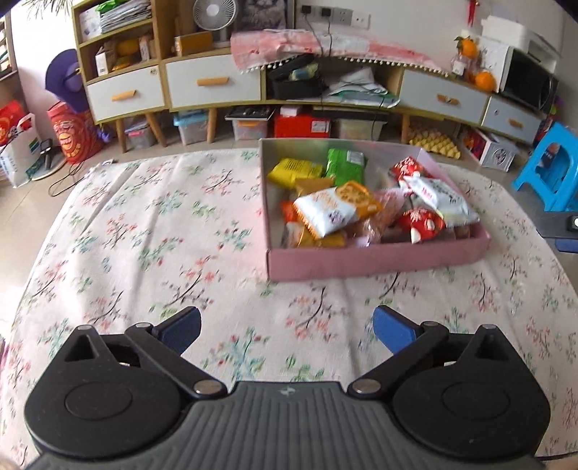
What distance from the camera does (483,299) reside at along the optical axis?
24.0 centimetres

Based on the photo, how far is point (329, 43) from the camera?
2.548ft

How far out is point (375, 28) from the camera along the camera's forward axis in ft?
2.917

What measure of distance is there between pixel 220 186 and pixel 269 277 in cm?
16.2

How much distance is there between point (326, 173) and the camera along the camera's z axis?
1.068ft

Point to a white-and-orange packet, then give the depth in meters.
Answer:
(334, 210), 0.230 meters

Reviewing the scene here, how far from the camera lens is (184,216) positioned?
1.002 feet

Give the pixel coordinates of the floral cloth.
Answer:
[145,235]

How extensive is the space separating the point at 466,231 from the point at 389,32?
120.5cm

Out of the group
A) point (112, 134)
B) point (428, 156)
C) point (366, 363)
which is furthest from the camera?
point (112, 134)

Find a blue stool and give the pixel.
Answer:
(549, 170)

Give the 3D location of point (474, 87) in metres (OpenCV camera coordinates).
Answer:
(0.836, -0.703, 0.815)

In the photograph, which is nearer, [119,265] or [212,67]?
[119,265]

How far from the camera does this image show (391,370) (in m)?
0.065

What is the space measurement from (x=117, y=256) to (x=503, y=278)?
0.468m

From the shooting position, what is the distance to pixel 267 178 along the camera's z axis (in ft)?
0.977

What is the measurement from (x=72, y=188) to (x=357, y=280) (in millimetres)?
1258

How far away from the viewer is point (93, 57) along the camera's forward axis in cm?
69.6

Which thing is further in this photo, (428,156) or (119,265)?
(428,156)

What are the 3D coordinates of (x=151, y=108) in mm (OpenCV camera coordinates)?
(-558, -567, 903)

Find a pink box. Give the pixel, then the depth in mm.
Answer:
(376, 259), 238 mm
